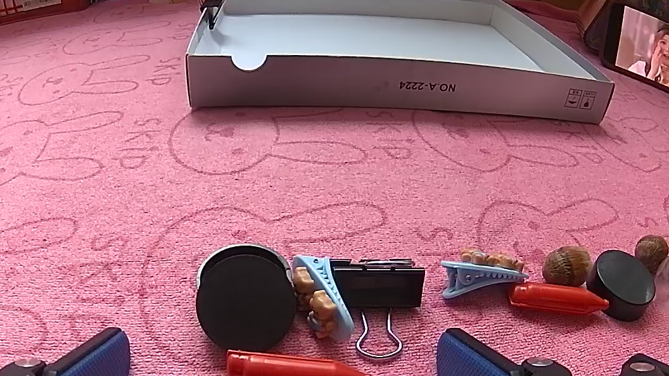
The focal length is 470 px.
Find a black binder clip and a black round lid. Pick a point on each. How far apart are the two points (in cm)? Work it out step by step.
Black binder clip: pixel (368, 283), depth ≈ 16.5 cm
Black round lid: pixel (244, 295), depth ≈ 15.6 cm
Gap across the image ≈ 4.3 cm
Depth gap = 16.5 - 15.6 = 0.9 cm
Distance = √(gap across the image² + depth gap²) = √(4.3² + 0.9²) = 4.4 cm
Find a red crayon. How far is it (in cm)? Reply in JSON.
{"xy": [297, 375], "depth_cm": 14.0}
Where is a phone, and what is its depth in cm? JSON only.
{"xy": [649, 49], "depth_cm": 37.7}
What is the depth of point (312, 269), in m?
0.164
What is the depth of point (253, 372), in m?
0.141
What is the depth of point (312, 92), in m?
0.282
